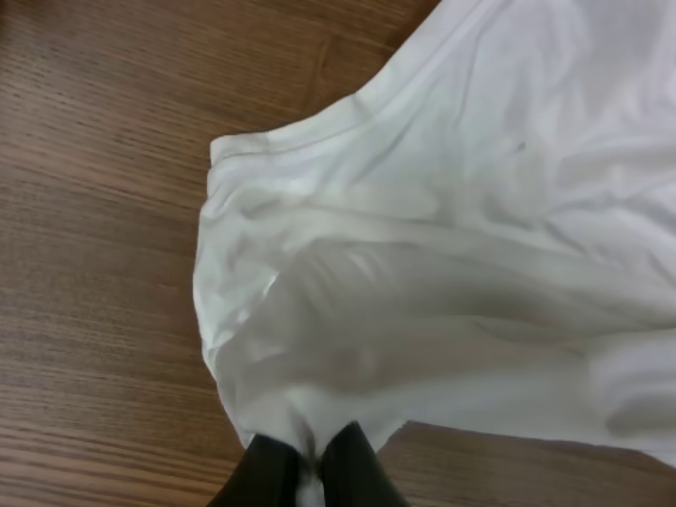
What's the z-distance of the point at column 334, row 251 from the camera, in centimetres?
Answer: 22.2
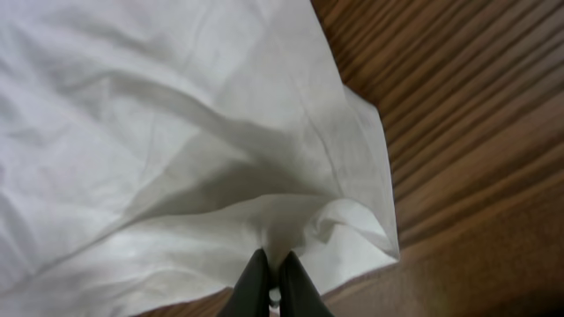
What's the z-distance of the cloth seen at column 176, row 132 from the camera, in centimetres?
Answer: 19.7
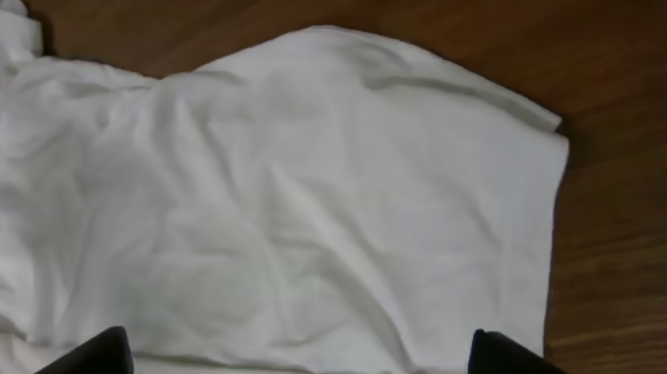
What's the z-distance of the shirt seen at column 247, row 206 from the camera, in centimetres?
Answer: 31.7
